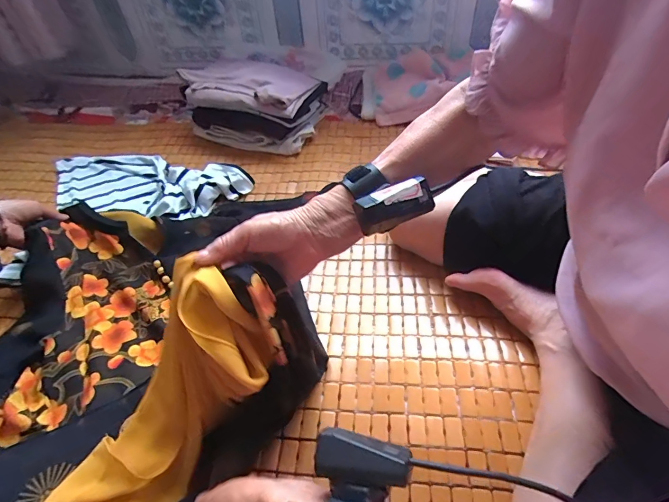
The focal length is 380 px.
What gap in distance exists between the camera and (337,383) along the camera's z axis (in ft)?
1.56

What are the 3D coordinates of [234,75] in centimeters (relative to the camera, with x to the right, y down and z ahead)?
(-22.7, -39.8, 86.3)

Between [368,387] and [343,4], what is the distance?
0.93 meters

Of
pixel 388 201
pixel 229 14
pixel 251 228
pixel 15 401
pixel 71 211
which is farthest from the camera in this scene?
pixel 229 14

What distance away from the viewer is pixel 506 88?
32.7 centimetres

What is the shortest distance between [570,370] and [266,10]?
1008 mm

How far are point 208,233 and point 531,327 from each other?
1.762 feet

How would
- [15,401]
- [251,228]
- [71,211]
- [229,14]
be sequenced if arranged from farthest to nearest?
[229,14], [71,211], [15,401], [251,228]

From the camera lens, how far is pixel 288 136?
873mm

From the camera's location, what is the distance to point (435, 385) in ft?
1.52

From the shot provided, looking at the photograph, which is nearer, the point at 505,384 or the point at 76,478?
the point at 76,478

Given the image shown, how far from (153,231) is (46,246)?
0.499ft

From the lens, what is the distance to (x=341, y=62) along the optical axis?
1.03 meters

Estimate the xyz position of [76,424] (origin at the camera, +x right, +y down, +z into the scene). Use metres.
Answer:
(-0.308, 0.206, 0.454)

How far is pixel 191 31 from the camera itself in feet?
3.51

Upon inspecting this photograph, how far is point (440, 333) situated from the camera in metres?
0.52

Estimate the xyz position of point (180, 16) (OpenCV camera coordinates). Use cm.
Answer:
(-43.1, -65.5, 106.5)

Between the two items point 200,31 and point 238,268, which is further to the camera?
point 200,31

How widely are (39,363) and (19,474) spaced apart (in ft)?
0.43

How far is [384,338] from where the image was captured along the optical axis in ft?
1.70

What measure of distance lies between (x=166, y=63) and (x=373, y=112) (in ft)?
2.33

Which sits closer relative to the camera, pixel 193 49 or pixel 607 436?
pixel 607 436

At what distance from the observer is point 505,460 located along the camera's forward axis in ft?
1.31
